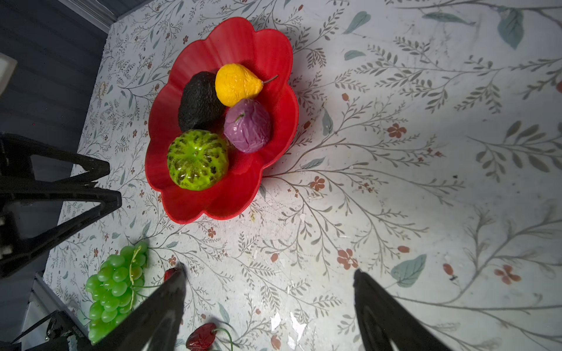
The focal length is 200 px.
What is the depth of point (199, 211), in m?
0.233
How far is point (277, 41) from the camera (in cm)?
22.2
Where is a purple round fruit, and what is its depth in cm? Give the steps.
Pixel: (248, 121)
Endpoints: (232, 107), (264, 144)
Size in the image = √((264 − 232)² + (144 − 107)²) = 49 px
Real size ≈ 5.2 cm
Depth = focal length × real size ÷ size in the image = 200 × 5.2 ÷ 49 = 21.2 cm
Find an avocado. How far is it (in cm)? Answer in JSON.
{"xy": [202, 107], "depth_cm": 26.5}
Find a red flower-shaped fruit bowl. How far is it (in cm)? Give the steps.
Pixel: (260, 49)
Endpoints: (171, 219), (271, 29)
Size in the image = √((271 − 171)² + (219 − 29)²) = 215 px
Real size ≈ 24.4 cm
Depth = focal length × real size ÷ size in the image = 200 × 24.4 ÷ 215 = 22.7 cm
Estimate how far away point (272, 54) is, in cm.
23.7
